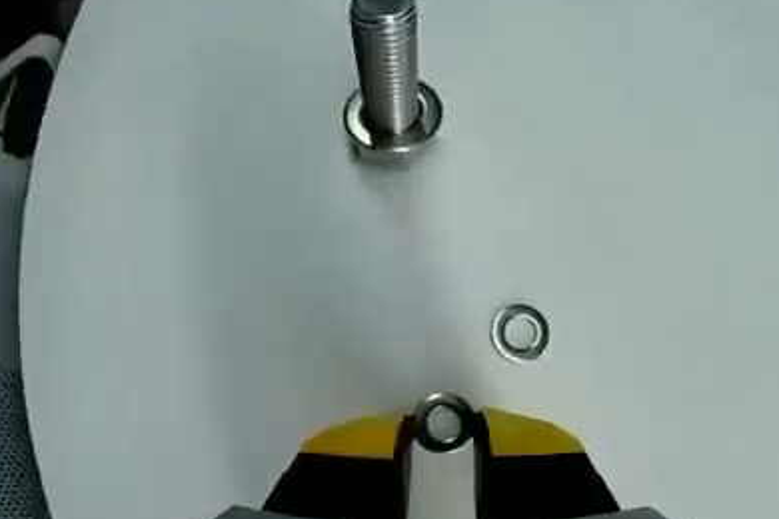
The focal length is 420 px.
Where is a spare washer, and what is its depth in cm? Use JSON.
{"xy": [518, 334], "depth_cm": 13.5}
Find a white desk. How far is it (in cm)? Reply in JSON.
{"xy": [714, 150], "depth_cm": 16.8}
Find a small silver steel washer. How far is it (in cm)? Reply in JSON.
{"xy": [440, 424], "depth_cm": 12.3}
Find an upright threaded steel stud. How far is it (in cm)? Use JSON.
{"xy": [386, 66], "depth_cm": 12.1}
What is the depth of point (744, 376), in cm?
12.4
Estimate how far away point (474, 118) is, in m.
0.17
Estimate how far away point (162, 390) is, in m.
0.12
